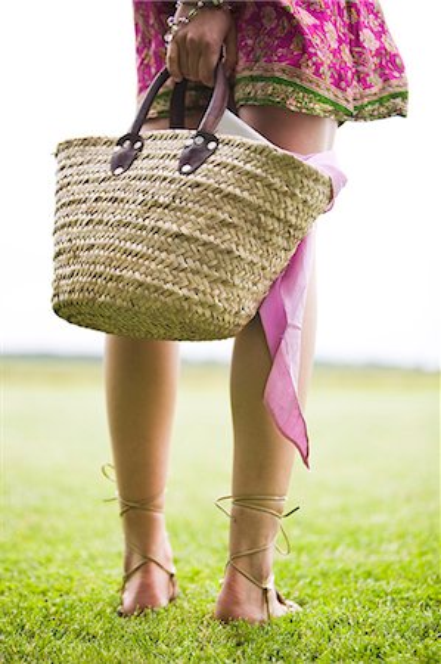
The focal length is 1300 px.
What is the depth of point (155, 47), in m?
2.27
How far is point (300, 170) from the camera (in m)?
1.96
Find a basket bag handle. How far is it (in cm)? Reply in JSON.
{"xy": [177, 121], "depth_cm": 217.8}
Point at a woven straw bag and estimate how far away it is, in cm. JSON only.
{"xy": [176, 225], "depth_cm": 193.8}
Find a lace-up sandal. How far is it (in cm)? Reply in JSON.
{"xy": [136, 549], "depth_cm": 229.7}
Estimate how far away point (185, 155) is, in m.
1.96
